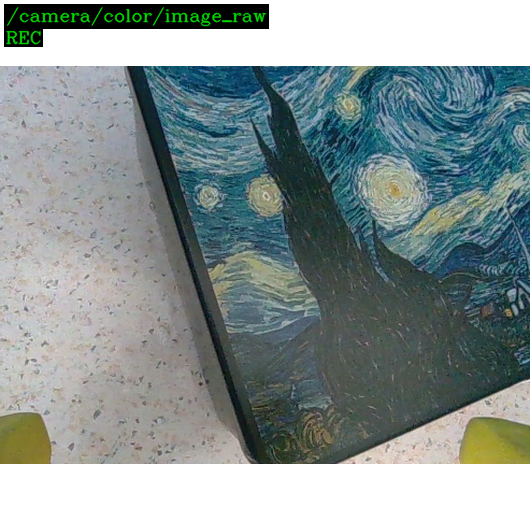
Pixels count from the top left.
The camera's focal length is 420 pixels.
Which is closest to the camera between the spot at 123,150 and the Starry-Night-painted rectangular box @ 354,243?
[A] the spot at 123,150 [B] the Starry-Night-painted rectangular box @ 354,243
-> [B]
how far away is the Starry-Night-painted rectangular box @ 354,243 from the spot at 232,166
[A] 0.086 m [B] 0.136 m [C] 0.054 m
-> [C]
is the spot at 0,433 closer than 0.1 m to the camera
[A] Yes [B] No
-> [A]
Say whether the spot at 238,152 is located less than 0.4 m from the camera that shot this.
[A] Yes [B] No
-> [A]
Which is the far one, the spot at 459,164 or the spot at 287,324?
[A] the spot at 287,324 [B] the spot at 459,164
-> [B]
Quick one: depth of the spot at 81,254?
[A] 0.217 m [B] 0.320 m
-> [A]
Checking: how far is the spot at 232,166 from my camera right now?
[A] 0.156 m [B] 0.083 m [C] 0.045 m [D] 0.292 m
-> [A]
